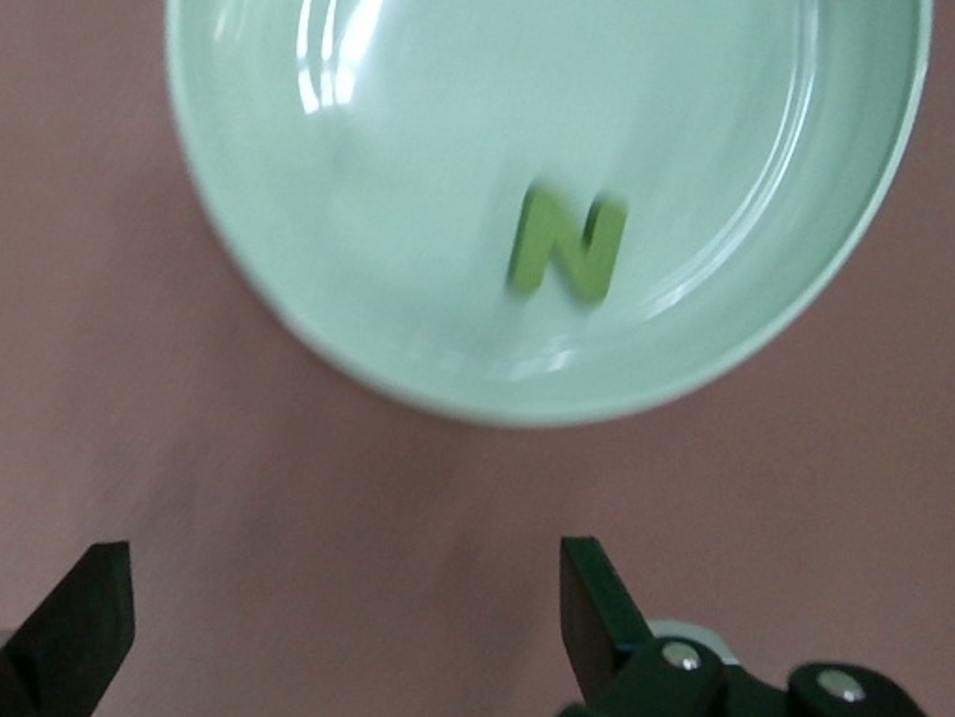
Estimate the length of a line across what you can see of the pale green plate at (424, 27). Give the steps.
Physical size ≈ 19.3 cm
Opposite edges: (181, 129), (909, 129)
Size in the image = 909 − 181 = 728 px
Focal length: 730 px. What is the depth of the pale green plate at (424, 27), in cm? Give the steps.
Distance from the camera = focal length × physical size ÷ size in the image = 730 × 19.3 ÷ 728 = 19.4 cm
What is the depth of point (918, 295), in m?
0.23
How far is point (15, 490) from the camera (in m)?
0.22
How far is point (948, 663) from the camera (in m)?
0.26
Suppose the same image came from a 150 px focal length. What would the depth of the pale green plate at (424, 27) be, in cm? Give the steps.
Distance from the camera = focal length × physical size ÷ size in the image = 150 × 19.3 ÷ 728 = 4.0 cm
